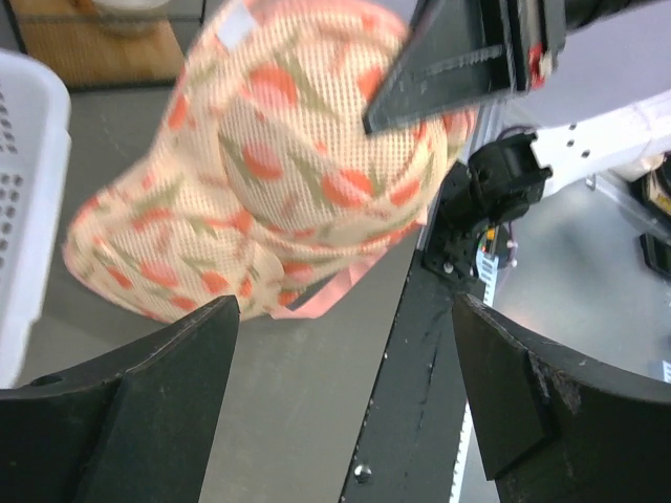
From the lens, the spot at pixel <416, 334> is about 484 mm away.
The distance from the camera to the spot at pixel <237, 141> is 236 mm.
From where the picture was taken, the spot at pixel <421, 111> is about 224 mm away.
The distance from the camera to the spot at pixel <561, 365> is 82 mm.
The depth at the spot at pixel <114, 37> is 444 mm.
From the viewpoint of this photo, the spot at pixel <642, 114> is 420 mm away.
The real-world distance between the spot at pixel <114, 37> and the spot at pixel <561, 365> is approximately 533 mm.
